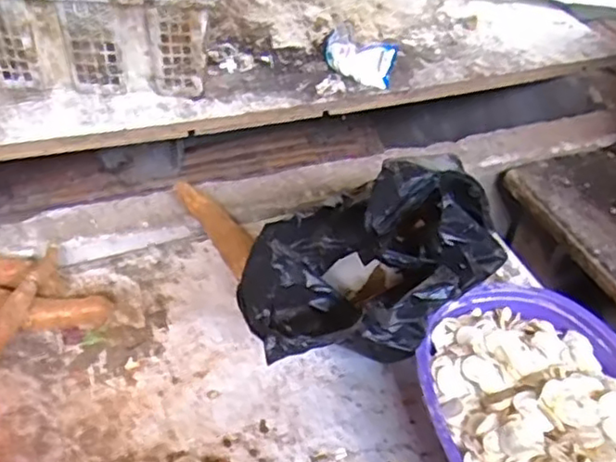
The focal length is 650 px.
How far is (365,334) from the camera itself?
0.597m

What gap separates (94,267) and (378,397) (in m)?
0.364

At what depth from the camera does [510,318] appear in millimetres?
688

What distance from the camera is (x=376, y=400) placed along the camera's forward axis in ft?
2.164

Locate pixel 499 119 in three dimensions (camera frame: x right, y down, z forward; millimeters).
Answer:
(428, -250, 1463)

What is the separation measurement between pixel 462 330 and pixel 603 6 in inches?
38.06

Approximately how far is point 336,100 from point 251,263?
539mm

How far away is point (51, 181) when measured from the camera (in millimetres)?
1673

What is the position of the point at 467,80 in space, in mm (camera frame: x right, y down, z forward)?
(267, -253, 1099)

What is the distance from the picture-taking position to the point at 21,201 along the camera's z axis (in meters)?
1.660

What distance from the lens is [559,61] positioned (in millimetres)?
1170

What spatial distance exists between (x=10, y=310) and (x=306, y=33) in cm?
75.5

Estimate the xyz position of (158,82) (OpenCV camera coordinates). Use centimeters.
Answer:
(-22.4, -22.3, 98.1)

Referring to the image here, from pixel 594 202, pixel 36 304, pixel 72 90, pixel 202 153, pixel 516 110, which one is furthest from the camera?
pixel 202 153

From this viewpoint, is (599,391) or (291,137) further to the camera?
(291,137)

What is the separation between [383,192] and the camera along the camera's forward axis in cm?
50.6

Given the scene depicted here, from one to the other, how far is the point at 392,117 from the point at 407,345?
4.092 ft

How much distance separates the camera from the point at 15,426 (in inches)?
23.98

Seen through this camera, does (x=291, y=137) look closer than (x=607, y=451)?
No

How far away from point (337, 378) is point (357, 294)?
8.8cm

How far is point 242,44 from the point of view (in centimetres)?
113.3

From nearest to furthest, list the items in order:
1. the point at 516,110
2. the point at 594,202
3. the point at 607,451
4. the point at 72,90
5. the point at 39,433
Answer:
1. the point at 607,451
2. the point at 39,433
3. the point at 594,202
4. the point at 72,90
5. the point at 516,110

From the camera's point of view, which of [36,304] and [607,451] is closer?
[607,451]
